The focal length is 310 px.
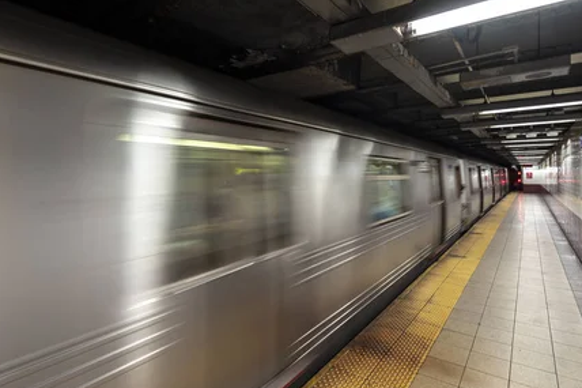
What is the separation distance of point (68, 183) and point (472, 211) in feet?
35.3

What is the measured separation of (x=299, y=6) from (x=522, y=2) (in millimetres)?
1135

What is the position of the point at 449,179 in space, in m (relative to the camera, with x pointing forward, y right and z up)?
(7.13, 3.74, 0.37)

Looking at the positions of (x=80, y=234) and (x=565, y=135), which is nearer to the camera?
(x=80, y=234)

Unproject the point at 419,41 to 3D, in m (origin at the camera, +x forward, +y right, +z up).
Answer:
(2.56, 1.12, 1.32)

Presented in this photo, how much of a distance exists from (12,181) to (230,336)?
4.58ft

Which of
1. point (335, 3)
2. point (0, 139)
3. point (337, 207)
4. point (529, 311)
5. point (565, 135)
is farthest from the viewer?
point (565, 135)

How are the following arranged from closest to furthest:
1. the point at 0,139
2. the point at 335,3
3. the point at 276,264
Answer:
the point at 0,139, the point at 335,3, the point at 276,264

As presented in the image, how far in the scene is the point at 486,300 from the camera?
4165mm

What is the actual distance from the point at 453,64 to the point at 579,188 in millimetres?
5316

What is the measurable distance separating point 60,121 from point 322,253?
217cm

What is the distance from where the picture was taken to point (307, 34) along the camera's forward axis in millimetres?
2079

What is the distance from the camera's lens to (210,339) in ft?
6.17

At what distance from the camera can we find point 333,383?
2653 millimetres

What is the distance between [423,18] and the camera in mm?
1571

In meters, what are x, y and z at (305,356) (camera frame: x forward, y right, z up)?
(2.69, 0.13, -1.34)

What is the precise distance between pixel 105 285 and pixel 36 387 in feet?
1.26

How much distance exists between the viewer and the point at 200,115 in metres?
1.78

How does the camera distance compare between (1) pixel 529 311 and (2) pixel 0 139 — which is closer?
(2) pixel 0 139

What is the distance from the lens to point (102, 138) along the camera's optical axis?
1.36 meters

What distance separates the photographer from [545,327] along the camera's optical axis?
341cm

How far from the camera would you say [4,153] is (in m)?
1.11

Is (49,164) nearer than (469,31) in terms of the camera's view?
Yes
